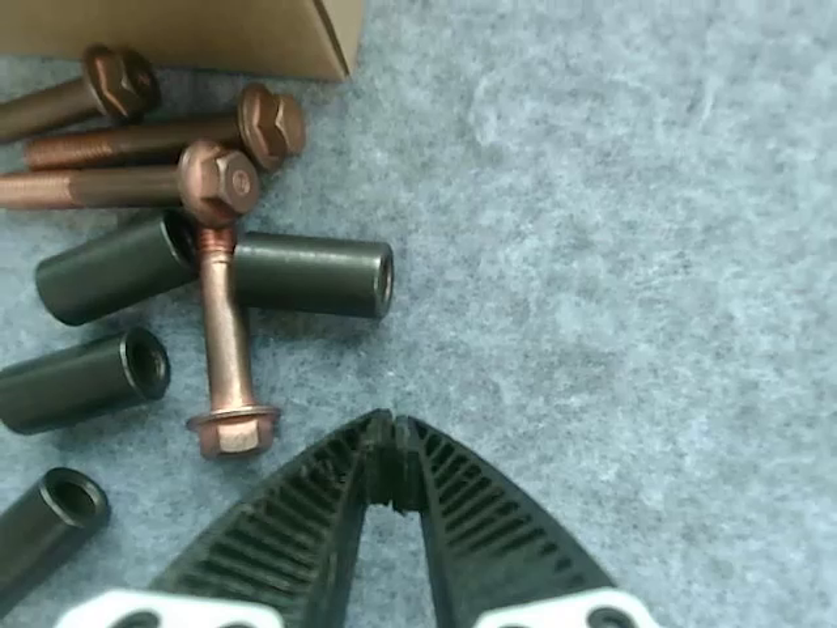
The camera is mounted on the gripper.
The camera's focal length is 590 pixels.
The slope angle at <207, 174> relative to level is 10°.
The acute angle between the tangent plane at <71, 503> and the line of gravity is 0°.
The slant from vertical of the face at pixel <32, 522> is 85°.
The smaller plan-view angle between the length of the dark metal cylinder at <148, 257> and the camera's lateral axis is 20°.
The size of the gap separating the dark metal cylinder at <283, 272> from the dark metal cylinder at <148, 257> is 0.5 inches.
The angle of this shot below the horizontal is 79°.
